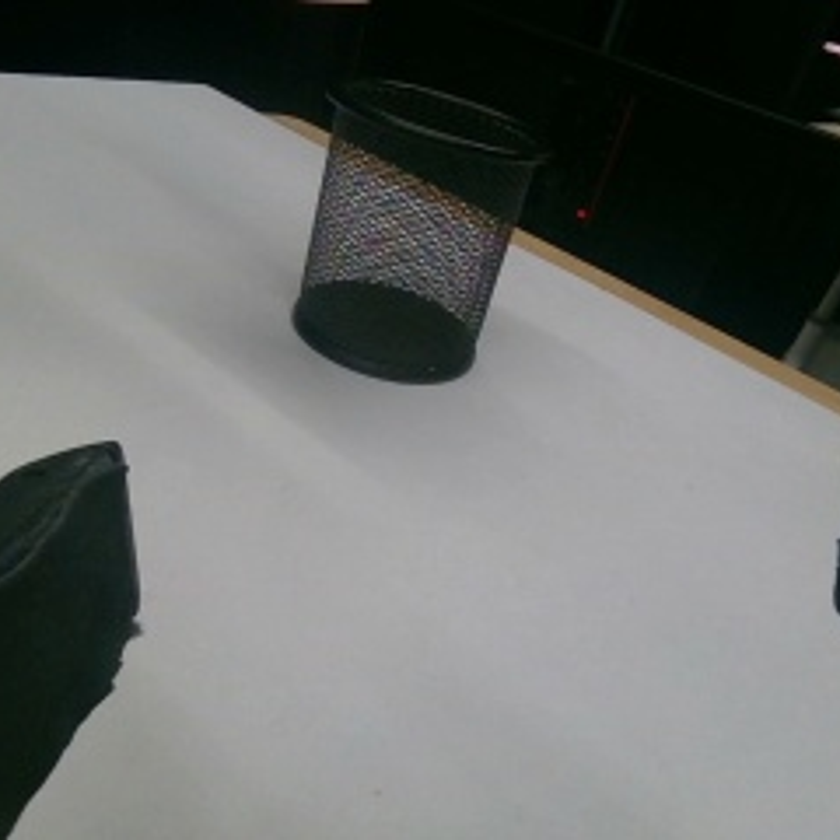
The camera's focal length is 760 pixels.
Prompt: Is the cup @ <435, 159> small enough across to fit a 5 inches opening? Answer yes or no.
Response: Yes.

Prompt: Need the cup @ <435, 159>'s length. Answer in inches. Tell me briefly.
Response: 4.9 inches end to end.

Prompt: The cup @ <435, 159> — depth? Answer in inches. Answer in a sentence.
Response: That's 10.4 inches.

